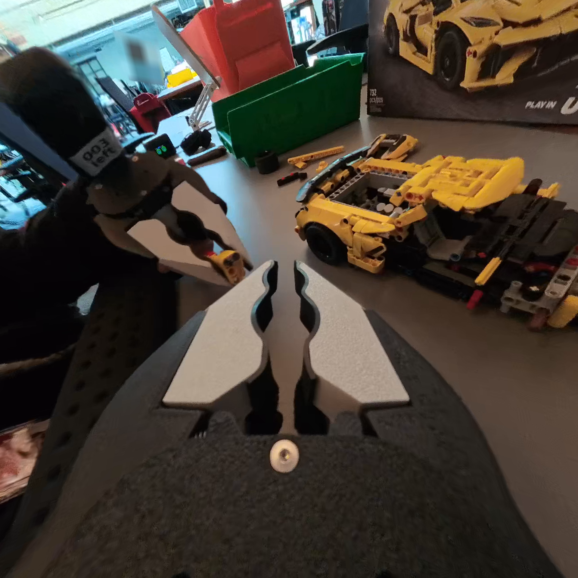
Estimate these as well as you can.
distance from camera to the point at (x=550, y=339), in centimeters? About 14.9 centimeters.
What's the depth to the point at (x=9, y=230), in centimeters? About 30.4 centimeters.
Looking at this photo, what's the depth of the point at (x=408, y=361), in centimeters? About 7.4 centimeters.
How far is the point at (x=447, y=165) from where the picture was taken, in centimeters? About 18.7 centimeters.
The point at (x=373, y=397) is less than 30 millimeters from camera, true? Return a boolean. False
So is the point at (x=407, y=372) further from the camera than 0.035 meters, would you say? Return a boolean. True
